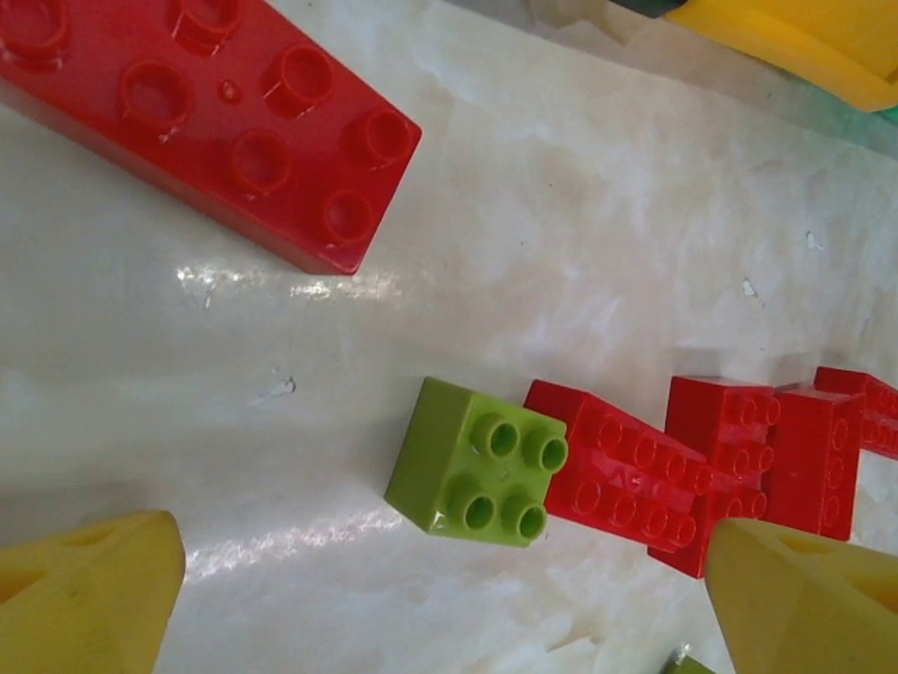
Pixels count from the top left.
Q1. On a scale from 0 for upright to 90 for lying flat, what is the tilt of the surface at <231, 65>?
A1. 88 deg

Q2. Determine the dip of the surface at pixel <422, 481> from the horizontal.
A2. 90 deg

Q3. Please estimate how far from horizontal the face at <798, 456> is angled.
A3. 90 deg

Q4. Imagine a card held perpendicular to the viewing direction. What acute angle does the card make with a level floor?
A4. 35 deg

